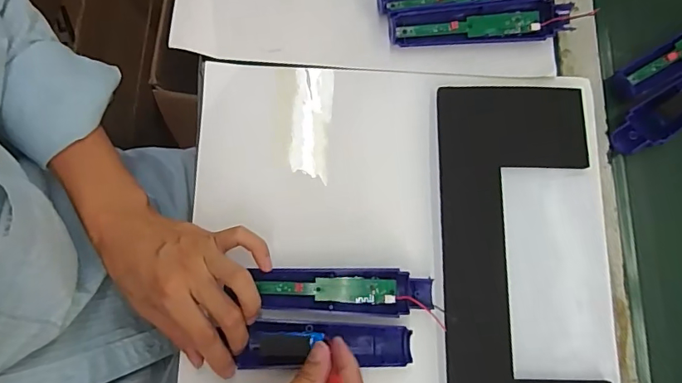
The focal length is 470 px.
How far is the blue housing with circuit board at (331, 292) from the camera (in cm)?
39.3
